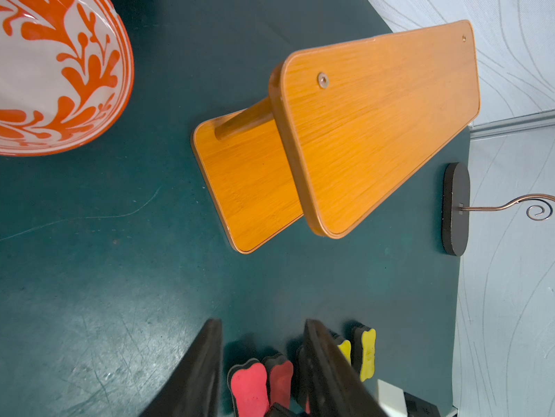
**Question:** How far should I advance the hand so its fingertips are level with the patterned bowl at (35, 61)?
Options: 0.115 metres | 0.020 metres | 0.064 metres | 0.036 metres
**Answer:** 0.115 metres

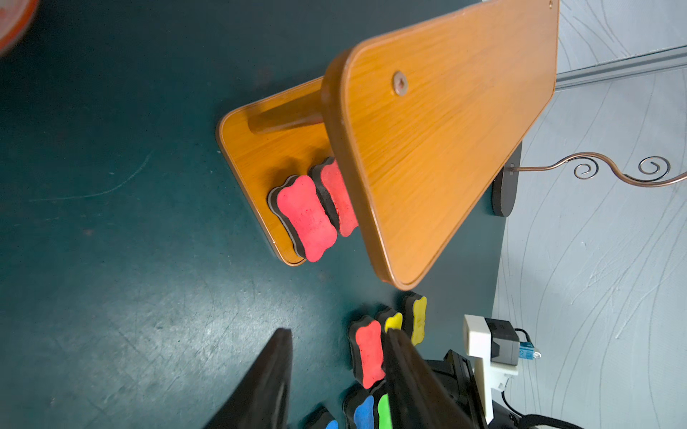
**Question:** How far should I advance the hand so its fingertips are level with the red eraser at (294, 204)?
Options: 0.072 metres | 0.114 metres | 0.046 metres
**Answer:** 0.114 metres

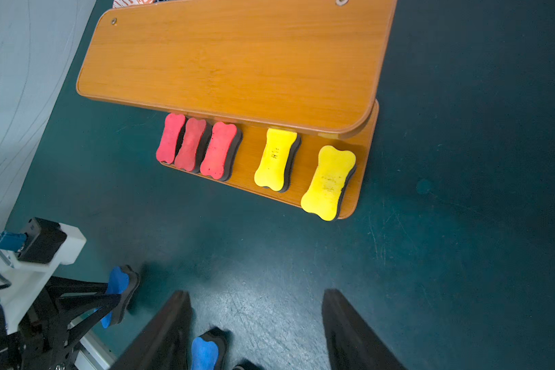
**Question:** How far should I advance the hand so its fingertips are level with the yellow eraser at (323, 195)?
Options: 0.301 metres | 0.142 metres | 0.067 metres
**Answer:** 0.142 metres

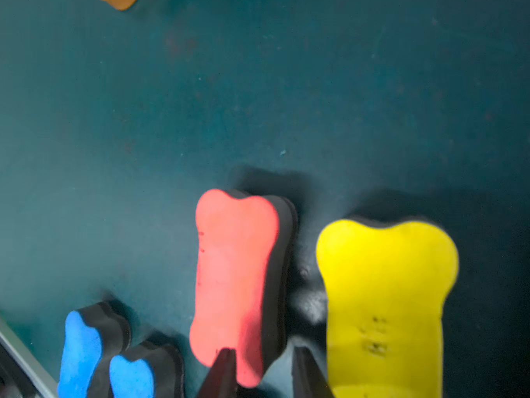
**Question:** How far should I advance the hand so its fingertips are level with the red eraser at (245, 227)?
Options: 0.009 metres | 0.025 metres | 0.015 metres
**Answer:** 0.025 metres

